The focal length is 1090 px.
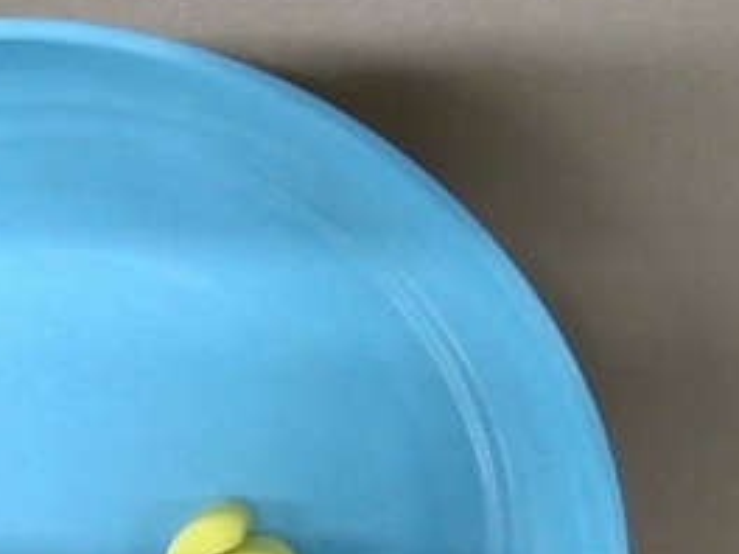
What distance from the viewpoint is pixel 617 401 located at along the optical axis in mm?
201

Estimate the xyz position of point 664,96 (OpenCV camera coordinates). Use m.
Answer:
(0.049, -0.030, 0.188)

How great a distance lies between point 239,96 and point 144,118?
0.018 metres

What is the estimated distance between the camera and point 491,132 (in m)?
0.190

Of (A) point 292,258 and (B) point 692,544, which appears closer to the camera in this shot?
(A) point 292,258

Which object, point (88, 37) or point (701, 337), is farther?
point (701, 337)

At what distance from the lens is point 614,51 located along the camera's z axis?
0.611 feet

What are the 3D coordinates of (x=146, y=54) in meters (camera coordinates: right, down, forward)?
(-0.033, -0.033, 0.163)

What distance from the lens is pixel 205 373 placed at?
0.194m

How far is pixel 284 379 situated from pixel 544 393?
0.046 metres

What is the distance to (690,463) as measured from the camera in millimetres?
204

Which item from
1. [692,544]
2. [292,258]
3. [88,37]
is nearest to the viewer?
[88,37]

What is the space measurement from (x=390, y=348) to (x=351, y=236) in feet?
0.070

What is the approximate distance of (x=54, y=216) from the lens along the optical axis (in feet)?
0.606

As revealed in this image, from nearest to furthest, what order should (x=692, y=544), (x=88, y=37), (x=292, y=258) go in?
1. (x=88, y=37)
2. (x=292, y=258)
3. (x=692, y=544)

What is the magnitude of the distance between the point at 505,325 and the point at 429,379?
0.019m

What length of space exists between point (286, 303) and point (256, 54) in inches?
1.67

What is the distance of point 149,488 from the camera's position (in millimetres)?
199

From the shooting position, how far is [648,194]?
19.2cm

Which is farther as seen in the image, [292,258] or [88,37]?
[292,258]

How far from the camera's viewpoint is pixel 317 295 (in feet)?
0.610

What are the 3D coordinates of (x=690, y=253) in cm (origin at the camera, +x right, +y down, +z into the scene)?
(5.5, -0.4, 19.5)

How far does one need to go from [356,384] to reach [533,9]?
0.227 ft
